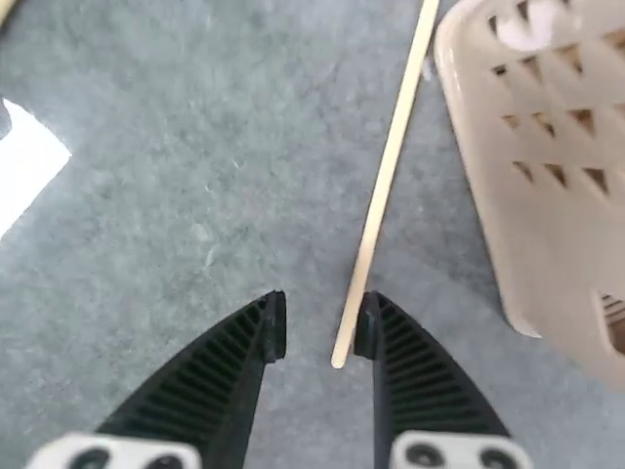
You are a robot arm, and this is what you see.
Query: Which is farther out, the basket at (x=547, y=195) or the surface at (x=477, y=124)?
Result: The surface at (x=477, y=124).
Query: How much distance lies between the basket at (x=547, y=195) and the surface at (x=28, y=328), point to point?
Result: 184 mm.
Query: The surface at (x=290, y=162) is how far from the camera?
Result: 165 mm.
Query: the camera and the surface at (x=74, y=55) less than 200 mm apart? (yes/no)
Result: Yes.
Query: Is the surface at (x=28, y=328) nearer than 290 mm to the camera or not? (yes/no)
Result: Yes.
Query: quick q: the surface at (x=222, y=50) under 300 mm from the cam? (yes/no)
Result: Yes.
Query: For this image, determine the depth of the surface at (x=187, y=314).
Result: 170 mm.
